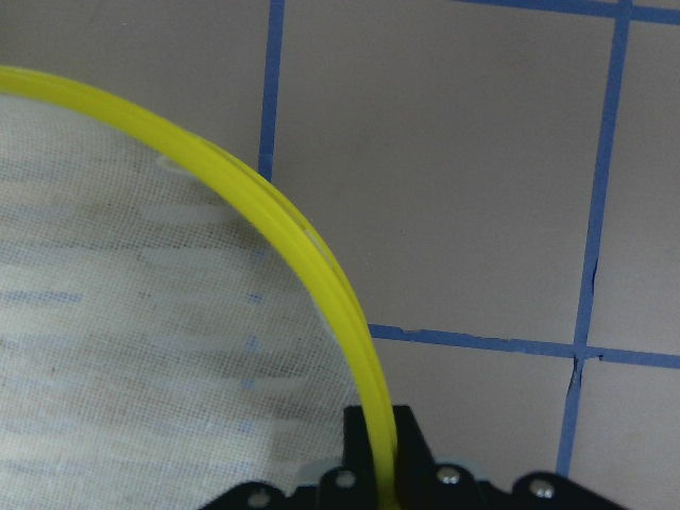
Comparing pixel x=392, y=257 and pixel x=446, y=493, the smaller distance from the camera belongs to pixel x=446, y=493.
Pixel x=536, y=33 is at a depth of 33.4 centimetres.
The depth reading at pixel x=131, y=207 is 15.2 centimetres.
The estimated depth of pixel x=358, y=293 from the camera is 35.4 centimetres.
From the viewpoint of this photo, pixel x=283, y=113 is 34.2 centimetres away.
